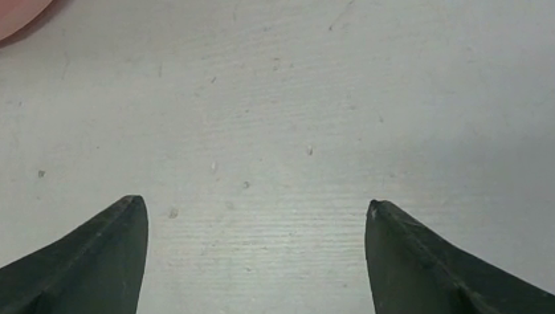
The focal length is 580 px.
Compute the depth of the point at (x=201, y=257) in camera coordinates. Measure in cm.
30.0 centimeters

Is the point at (x=301, y=266) at less than 10 centimeters from the camera? Return a boolean.
false

Compute the depth of the point at (x=268, y=102) in camera coordinates. Measure in cm.
31.1 centimeters

The point at (x=292, y=86) to the point at (x=201, y=257), how far (cm)?
10.2 centimeters

